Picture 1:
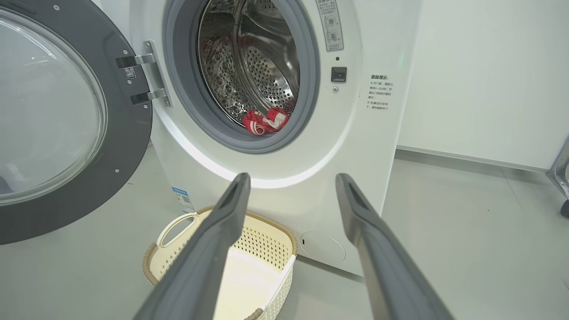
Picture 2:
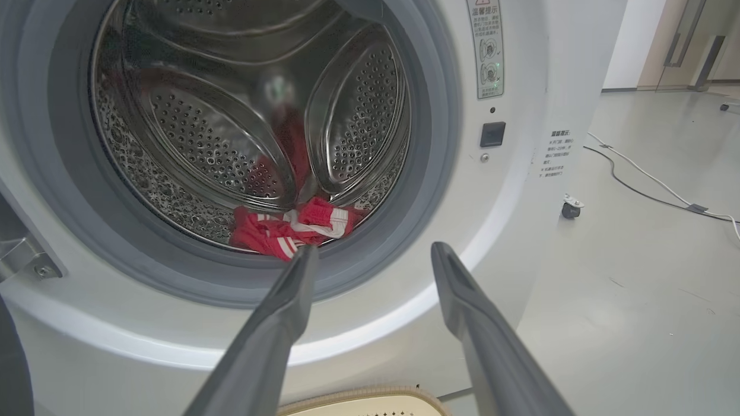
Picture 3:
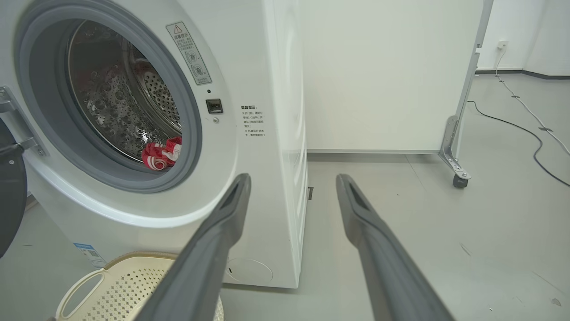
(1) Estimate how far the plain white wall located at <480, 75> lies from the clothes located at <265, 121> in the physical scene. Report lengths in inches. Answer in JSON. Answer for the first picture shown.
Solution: {"estimate_in": 29.3}
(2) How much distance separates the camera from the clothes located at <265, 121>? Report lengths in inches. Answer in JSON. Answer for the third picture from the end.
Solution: {"estimate_in": 19.8}
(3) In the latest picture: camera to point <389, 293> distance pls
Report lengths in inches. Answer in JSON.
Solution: {"estimate_in": 2.4}
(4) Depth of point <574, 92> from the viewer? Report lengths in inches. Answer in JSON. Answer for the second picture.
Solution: {"estimate_in": 9.3}
